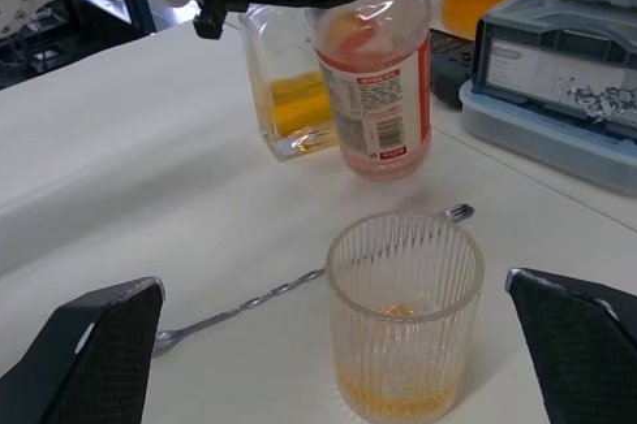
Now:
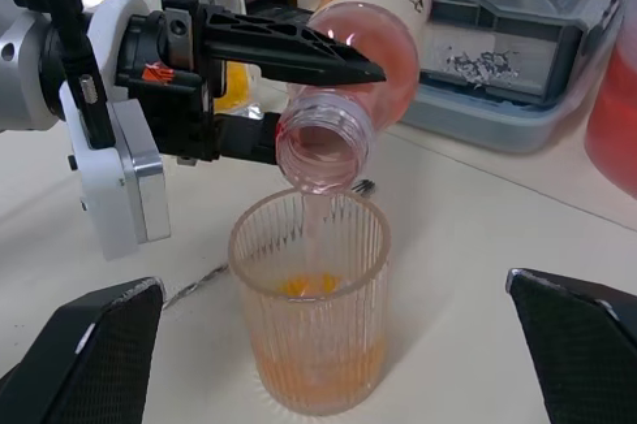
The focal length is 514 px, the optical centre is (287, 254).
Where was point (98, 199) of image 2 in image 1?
moved
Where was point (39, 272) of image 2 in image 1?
[149, 255]
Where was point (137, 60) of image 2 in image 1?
moved
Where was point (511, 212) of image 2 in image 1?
[617, 256]
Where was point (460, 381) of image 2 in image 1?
[537, 420]
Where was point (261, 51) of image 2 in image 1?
moved
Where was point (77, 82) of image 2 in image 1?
moved
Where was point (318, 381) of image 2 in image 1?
[394, 395]
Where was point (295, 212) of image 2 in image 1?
[392, 232]
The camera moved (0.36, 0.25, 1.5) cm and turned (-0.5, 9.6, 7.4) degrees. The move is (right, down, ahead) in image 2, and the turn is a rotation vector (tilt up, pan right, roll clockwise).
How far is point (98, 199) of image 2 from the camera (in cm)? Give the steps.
In image 1: it moved, so can't triangulate
Depth by eye ≈ 16.5 cm
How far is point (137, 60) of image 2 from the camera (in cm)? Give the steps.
In image 1: it moved, so can't triangulate
Depth by eye ≈ 19.9 cm
